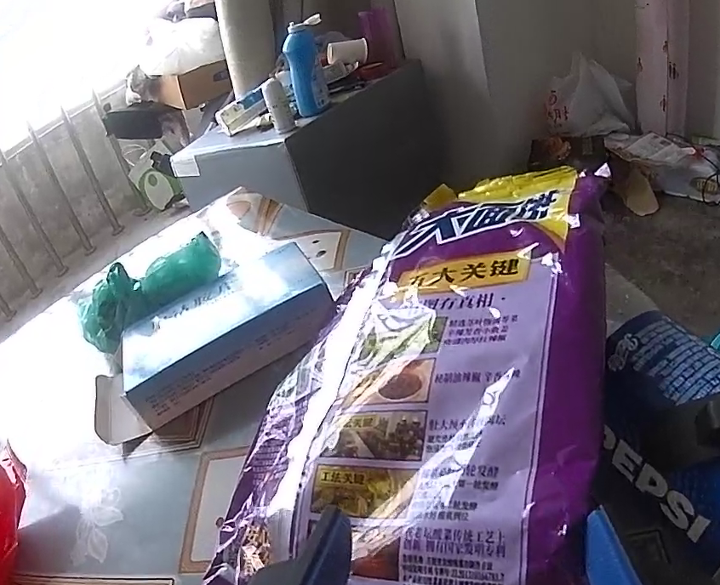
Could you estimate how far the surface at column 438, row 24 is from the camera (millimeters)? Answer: 1250mm, roughly.
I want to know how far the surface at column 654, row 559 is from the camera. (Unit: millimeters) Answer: Estimated at 74mm.
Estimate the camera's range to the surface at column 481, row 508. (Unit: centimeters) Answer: About 11.8cm from the camera.
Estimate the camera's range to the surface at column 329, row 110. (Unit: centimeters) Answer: Roughly 100.3cm.
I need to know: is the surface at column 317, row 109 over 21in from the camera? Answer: yes
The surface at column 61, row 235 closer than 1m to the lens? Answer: no
